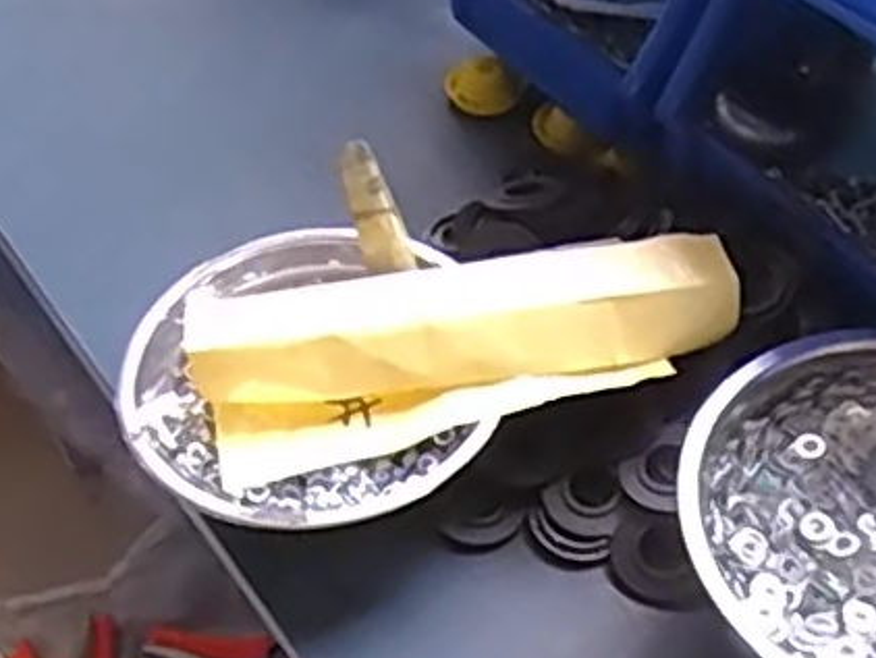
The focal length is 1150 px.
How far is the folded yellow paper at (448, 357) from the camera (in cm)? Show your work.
Edge pixels: (199, 397), (732, 265)
True span ≈ 24.0 cm
Span in pixels = sqrt((732 - 199)^2 + (397 - 265)^2) = 549 px
Distance = focal length * true span / span in pixels = 1150 * 24.0 / 549 = 50.3 cm
